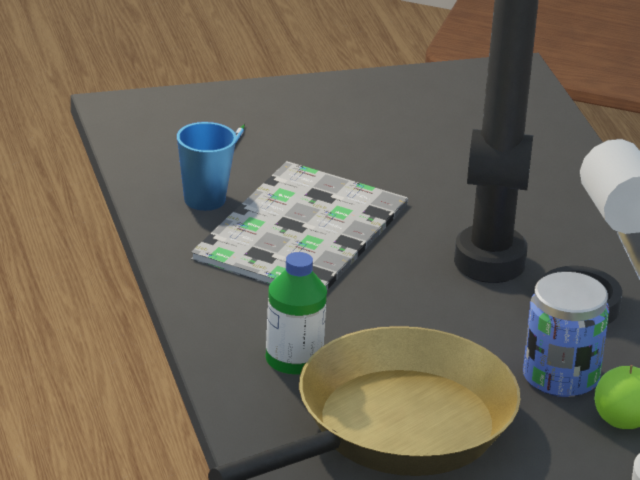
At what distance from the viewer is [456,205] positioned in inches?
125.85

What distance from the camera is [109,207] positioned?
319.3 cm

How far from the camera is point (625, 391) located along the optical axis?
2.78 metres

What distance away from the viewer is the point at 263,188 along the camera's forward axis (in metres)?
3.19

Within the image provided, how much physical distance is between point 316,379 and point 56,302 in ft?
5.77

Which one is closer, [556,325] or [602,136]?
[556,325]

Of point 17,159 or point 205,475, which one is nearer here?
point 205,475

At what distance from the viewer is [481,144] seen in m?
2.98

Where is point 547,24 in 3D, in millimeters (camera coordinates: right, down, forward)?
(399, -378, 4504)

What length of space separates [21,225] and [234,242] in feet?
5.59

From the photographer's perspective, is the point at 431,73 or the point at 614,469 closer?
the point at 614,469

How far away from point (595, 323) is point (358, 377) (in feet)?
0.89

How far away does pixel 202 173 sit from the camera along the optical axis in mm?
3120

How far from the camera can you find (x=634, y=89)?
4.32 meters

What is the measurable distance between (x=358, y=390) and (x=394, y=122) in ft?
2.01

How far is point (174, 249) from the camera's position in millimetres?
3079

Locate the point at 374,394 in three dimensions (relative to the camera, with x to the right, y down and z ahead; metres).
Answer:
(0.060, 0.171, 2.840)
